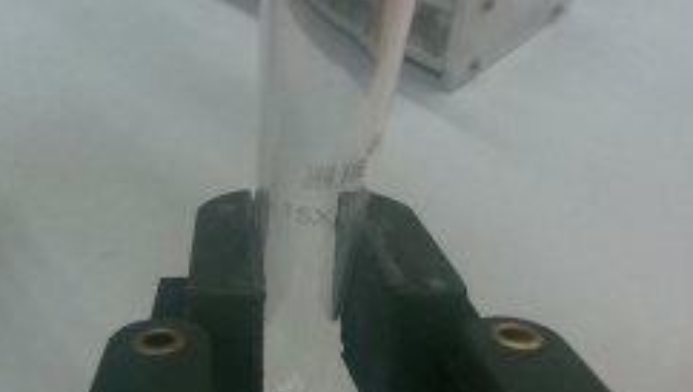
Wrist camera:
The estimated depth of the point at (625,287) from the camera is 0.229 m.
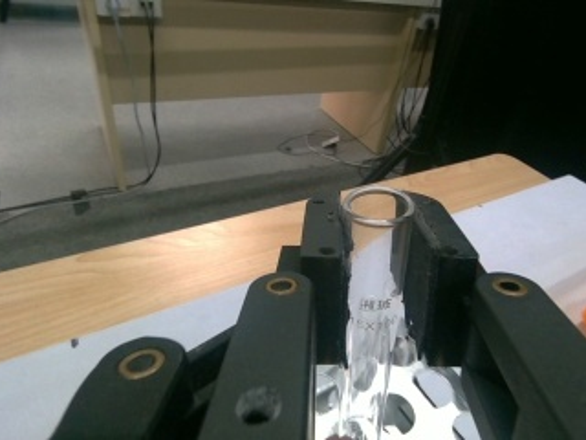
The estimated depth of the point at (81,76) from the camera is 2.393 m.
